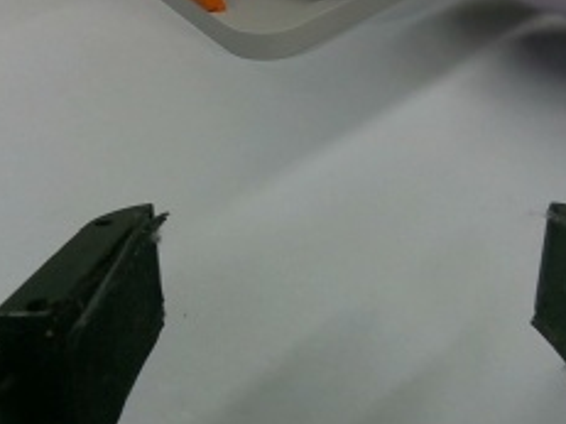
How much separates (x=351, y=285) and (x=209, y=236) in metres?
0.045

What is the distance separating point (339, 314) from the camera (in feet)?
0.458

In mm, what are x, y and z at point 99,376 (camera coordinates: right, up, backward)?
(-25, -22, -74)

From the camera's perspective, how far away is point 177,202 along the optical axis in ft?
0.552

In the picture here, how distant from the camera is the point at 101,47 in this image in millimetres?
226

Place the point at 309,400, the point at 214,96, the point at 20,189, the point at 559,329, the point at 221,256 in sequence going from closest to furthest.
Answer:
the point at 559,329, the point at 309,400, the point at 221,256, the point at 20,189, the point at 214,96

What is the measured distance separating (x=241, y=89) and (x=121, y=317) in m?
0.136

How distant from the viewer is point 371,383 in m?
0.128

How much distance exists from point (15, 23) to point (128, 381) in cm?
21.8

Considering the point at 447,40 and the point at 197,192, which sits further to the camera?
the point at 447,40

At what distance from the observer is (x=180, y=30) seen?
23.0 centimetres

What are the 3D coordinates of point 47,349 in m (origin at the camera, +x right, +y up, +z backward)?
(-0.028, -0.016, -0.065)

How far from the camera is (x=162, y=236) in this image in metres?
0.160

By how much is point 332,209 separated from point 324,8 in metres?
0.095

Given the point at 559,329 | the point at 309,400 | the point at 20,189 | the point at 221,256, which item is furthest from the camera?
the point at 20,189

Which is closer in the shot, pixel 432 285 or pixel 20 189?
pixel 432 285

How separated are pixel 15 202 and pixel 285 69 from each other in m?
0.106

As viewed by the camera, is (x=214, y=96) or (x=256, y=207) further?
(x=214, y=96)

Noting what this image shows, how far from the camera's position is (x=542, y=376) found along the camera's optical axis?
125 millimetres

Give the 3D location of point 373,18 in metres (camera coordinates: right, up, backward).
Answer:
(0.039, 0.084, -0.225)

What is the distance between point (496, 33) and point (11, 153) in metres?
0.192

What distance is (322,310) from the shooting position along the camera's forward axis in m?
0.141

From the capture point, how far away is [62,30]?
0.777 ft
